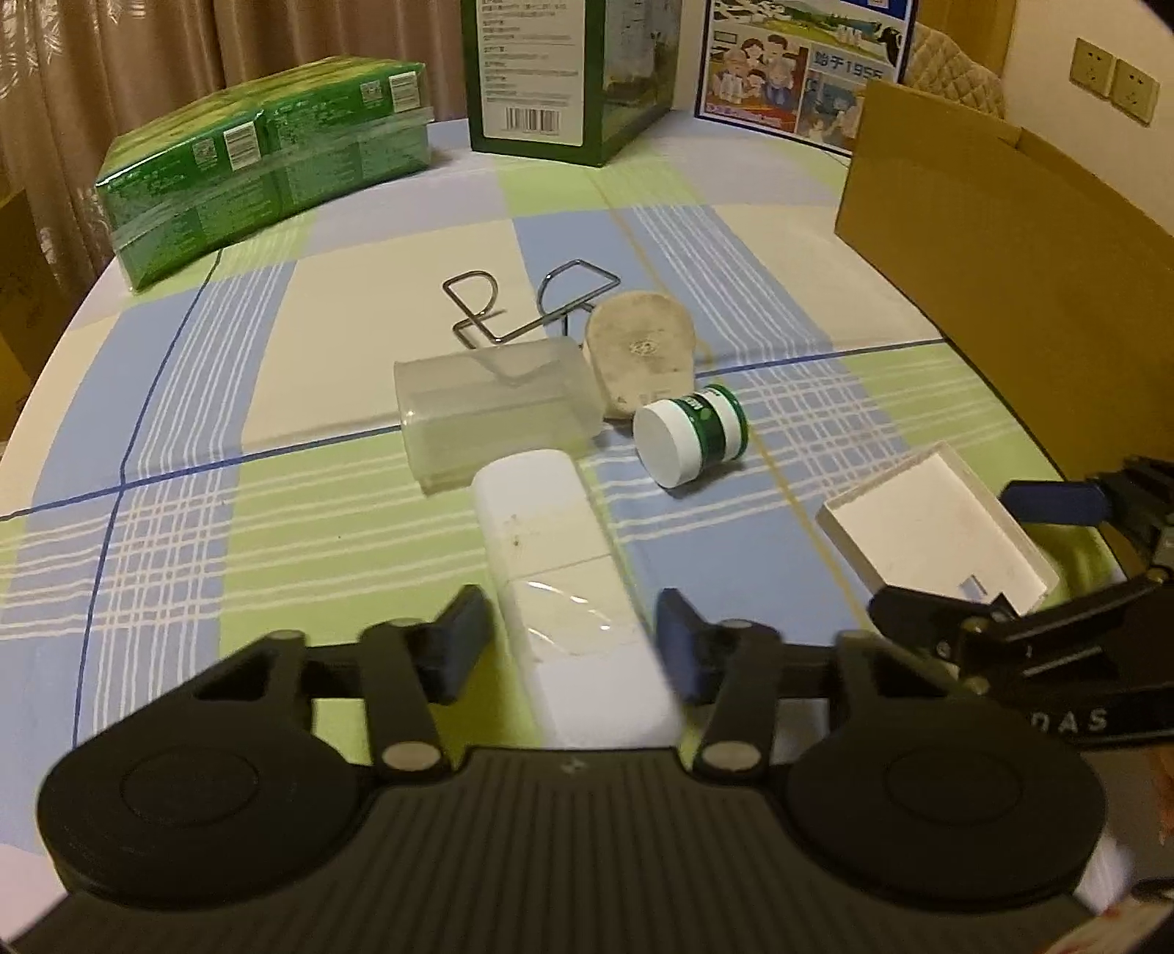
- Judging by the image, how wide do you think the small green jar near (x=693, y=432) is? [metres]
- About 0.028 metres.
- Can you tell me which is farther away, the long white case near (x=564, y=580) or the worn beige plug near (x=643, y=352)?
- The worn beige plug.
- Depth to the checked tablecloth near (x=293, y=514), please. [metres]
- About 0.192 metres.
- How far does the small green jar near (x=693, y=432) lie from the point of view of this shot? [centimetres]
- About 18.6 centimetres.
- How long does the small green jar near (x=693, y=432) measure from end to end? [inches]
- About 1.7 inches.
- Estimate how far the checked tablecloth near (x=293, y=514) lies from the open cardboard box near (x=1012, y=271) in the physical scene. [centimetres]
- About 36.7 centimetres.
